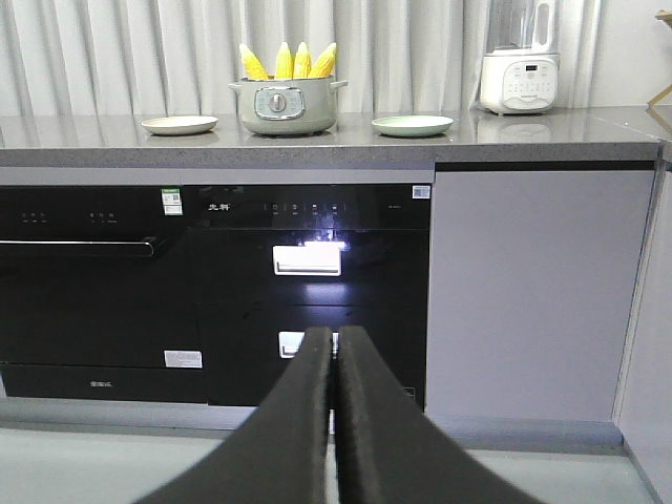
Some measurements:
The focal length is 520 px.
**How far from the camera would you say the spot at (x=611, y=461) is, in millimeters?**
Measured from the camera, the spot at (x=611, y=461) is 1334 millimeters away.

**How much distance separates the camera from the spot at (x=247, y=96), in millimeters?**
The distance between the lens and the spot at (x=247, y=96) is 1249 millimeters.

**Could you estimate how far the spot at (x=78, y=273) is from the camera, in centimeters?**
Along the camera's viewing axis, the spot at (x=78, y=273) is 132.5 centimeters out.

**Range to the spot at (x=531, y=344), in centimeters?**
Looking through the camera, the spot at (x=531, y=344) is about 127.6 centimeters away.

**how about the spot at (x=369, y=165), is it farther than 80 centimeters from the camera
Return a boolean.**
true

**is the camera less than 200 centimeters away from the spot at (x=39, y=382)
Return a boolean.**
true

